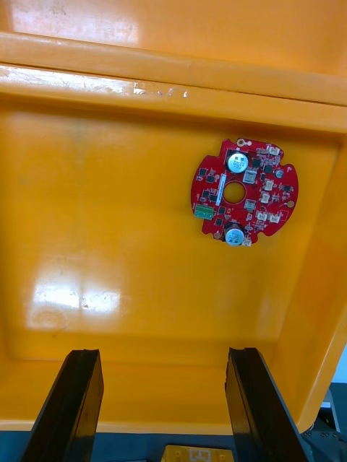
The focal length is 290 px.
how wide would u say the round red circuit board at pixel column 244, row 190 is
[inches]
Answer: Around 3.6 inches, I'd say.
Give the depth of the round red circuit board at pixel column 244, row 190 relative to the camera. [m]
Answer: It's about 0.246 metres away.
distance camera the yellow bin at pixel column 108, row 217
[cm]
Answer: Its depth is about 25.6 centimetres.
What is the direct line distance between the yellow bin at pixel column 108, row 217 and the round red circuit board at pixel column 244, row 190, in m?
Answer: 0.122 metres or so.
